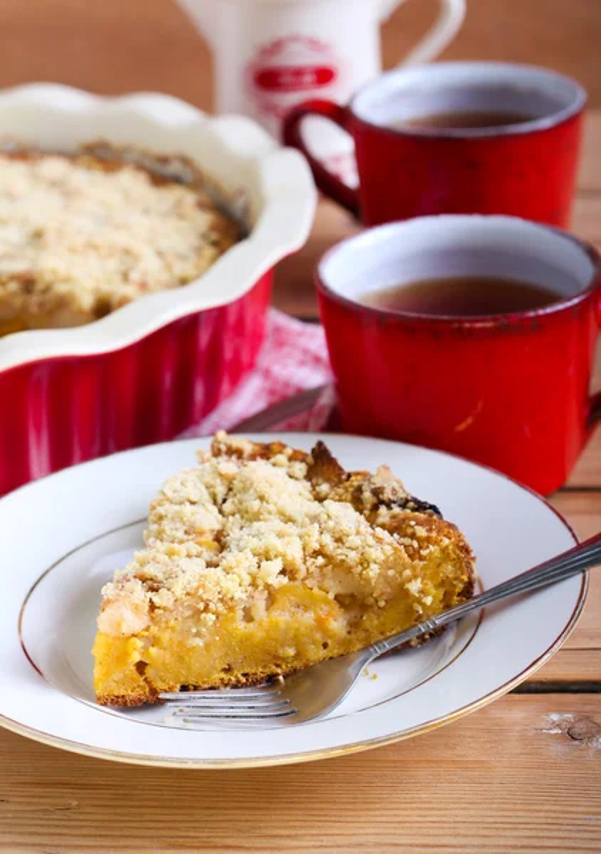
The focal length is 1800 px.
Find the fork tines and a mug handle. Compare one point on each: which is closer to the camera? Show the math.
Fork tines: at (228, 703), depth ≈ 50.0 cm
Mug handle: at (316, 165), depth ≈ 74.8 cm
Compare the depths: 50.0 < 74.8
Closer to the camera: fork tines
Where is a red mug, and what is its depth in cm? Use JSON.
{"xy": [455, 151], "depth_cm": 67.8}
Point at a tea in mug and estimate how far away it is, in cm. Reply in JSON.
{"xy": [462, 296], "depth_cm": 61.4}
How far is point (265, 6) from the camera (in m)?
0.77
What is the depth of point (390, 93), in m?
0.74
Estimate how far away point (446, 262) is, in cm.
61.9
